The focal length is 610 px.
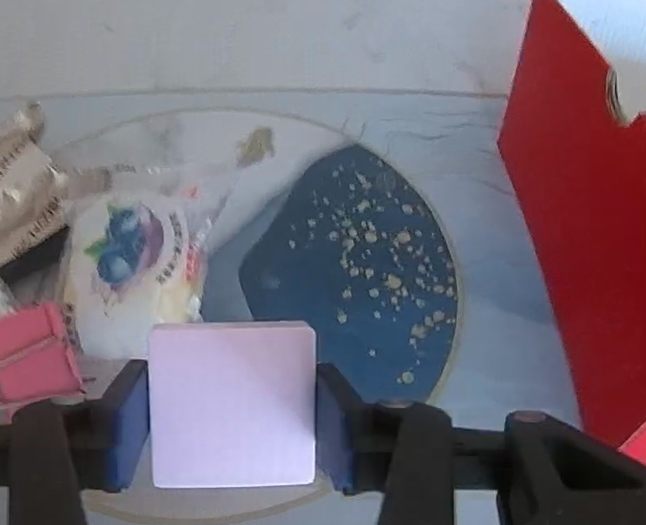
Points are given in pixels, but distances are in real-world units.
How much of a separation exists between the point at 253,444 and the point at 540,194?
20.8 cm

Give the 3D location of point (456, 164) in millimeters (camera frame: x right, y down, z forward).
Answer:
(72, -52, 320)

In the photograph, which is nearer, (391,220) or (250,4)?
(391,220)

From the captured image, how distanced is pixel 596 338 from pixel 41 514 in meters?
0.212

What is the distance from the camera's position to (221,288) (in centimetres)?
26.0

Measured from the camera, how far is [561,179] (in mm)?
255

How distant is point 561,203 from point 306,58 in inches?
7.79

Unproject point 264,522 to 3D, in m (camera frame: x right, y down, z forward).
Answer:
(-0.017, 0.085, 0.188)

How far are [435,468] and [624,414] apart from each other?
0.499 feet

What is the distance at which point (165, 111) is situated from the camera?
338mm

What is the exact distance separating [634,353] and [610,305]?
0.025 m

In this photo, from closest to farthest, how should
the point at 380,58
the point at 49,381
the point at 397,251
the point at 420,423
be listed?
the point at 420,423 < the point at 49,381 < the point at 397,251 < the point at 380,58

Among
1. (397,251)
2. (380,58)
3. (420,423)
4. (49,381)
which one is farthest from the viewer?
(380,58)

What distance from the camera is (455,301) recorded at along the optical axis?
0.860 feet

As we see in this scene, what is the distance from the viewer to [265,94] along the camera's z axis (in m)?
0.352

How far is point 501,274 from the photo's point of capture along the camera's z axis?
0.895 feet

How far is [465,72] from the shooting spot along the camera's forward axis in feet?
1.241

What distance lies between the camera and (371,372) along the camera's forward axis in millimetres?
238

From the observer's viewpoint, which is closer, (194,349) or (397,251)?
(194,349)

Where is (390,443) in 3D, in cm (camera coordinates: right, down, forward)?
(1.1, 3.0, 9.7)

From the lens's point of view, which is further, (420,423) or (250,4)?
(250,4)

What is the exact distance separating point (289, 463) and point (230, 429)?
0.046ft

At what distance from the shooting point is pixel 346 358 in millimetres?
241
